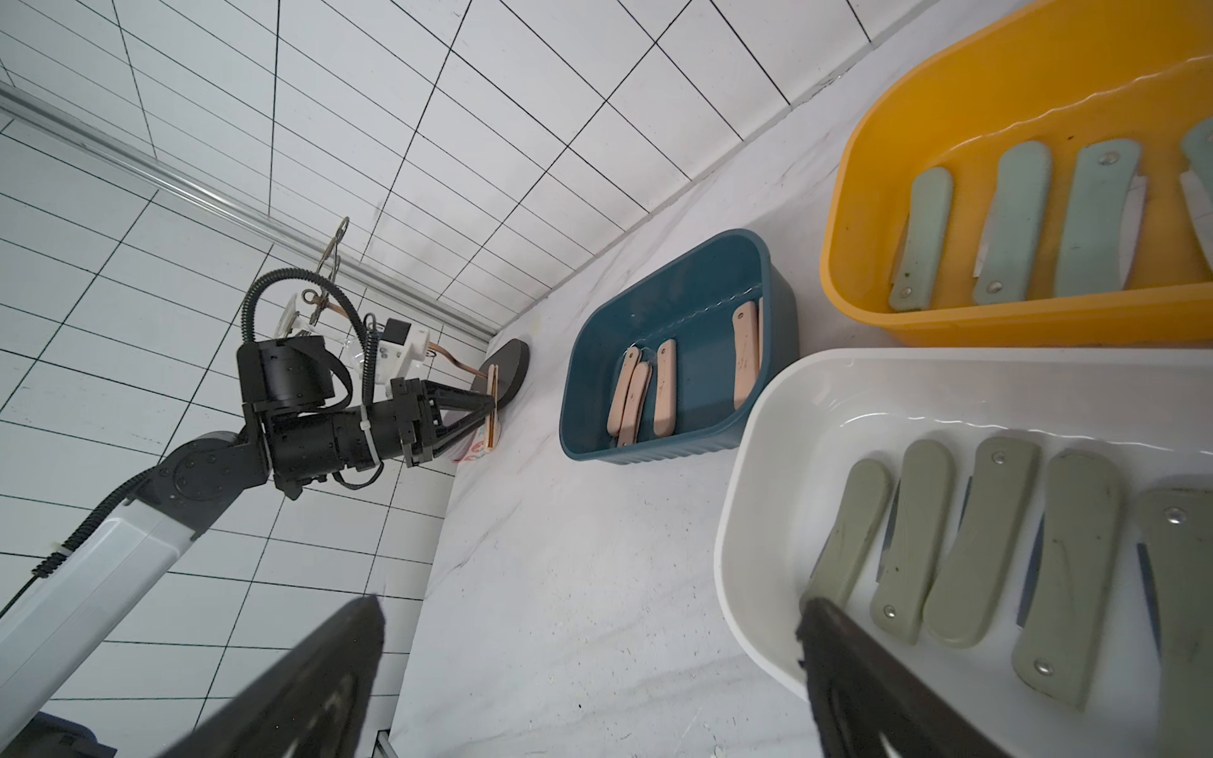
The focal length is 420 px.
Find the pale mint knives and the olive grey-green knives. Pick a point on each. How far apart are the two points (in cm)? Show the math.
Pale mint knives: pixel (1018, 223), depth ≈ 23.6 cm
Olive grey-green knives: pixel (984, 537), depth ≈ 20.5 cm
Difference across the image ≈ 16.0 cm
Depth difference = 23.6 - 20.5 = 3.1 cm
Distance = sqrt(difference across the image^2 + depth difference^2) = sqrt(16.0^2 + 3.1^2) = 16.3 cm
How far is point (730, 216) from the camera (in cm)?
45.1
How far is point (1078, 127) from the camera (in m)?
0.233
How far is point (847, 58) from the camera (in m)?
0.411
